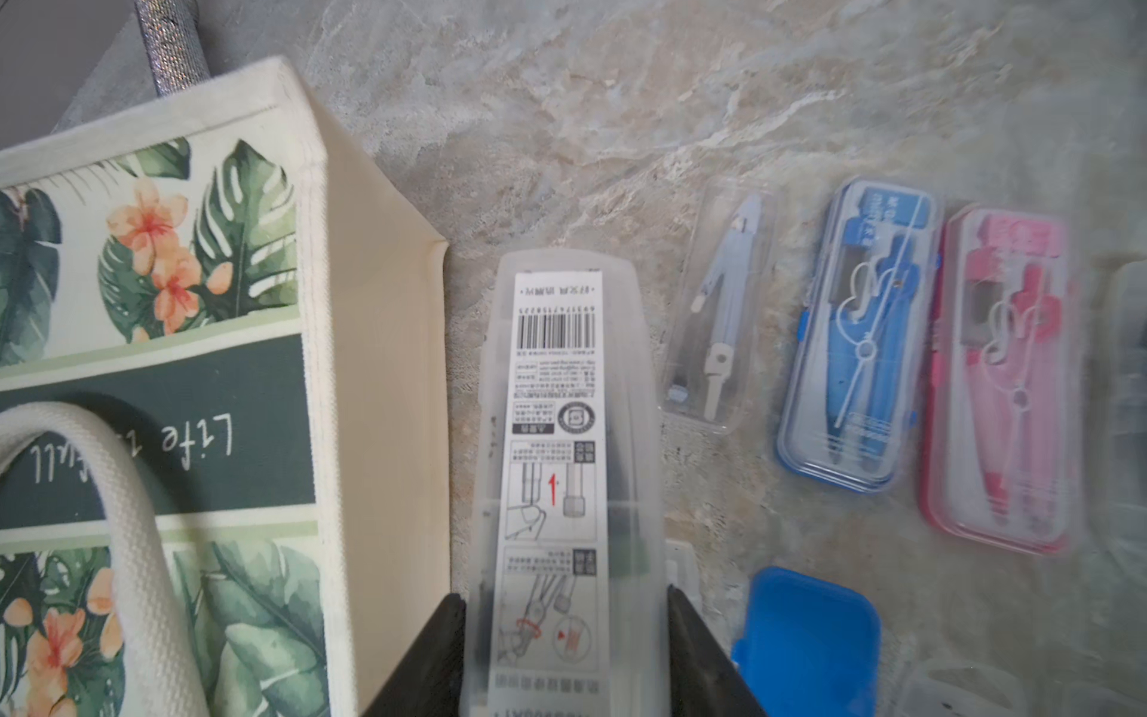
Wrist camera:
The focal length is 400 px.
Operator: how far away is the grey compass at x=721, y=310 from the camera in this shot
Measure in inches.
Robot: roughly 9.0 inches
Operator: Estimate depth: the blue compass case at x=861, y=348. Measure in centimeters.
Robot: roughly 19.8 centimeters
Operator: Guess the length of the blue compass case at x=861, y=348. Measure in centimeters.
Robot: roughly 15.7 centimeters
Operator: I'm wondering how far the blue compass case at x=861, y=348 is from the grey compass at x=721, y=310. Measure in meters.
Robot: roughly 0.068 meters
